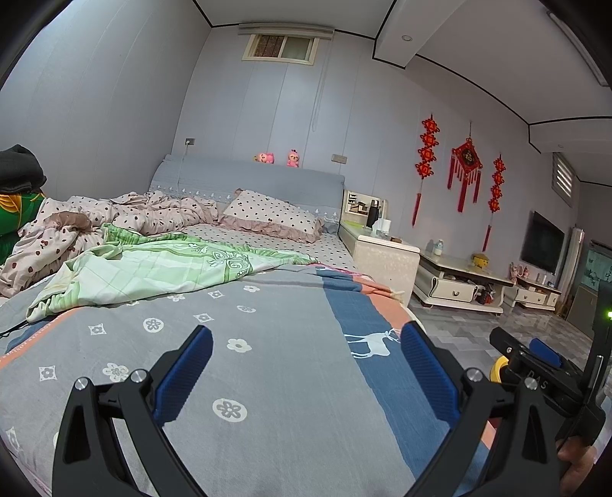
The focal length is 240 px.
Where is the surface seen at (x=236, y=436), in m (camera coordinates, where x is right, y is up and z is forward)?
(-0.084, -0.213, 0.218)

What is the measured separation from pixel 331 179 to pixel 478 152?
208.1 centimetres

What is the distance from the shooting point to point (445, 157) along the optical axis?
225.9cm

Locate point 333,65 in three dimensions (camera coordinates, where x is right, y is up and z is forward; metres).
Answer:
(0.315, 2.232, 1.978)

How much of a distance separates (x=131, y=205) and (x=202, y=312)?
1.440 metres

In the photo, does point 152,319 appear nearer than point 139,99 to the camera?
Yes

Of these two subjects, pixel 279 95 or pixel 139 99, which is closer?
pixel 139 99

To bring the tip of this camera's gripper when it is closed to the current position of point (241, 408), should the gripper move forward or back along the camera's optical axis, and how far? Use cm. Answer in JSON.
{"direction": "forward", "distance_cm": 13.5}

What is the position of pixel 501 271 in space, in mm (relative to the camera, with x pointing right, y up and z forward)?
(2960, -163, 2656)

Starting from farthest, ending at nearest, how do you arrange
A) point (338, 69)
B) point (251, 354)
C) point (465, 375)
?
point (338, 69) → point (251, 354) → point (465, 375)

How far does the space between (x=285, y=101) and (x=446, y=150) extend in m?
1.957

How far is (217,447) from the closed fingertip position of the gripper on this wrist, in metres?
0.218

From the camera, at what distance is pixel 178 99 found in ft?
6.383

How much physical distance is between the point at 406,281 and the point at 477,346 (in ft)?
2.999

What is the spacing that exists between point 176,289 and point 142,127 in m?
2.082

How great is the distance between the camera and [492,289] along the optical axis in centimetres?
216.8

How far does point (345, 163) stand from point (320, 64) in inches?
50.26

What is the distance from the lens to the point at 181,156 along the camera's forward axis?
2.226m

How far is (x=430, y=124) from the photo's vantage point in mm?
2150

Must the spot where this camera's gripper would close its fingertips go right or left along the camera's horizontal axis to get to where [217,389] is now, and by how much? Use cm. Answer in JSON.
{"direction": "left", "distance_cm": 13.0}

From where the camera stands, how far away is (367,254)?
4.588 ft

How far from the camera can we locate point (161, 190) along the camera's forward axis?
1.975m

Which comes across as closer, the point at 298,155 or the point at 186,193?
the point at 186,193

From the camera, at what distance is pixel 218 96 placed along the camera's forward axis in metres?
2.087

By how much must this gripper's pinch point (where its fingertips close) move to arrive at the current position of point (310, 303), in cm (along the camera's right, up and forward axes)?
(1.1, -8.2, 50.8)

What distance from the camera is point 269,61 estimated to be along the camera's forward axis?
1967mm

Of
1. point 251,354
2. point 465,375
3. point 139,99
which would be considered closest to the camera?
point 465,375
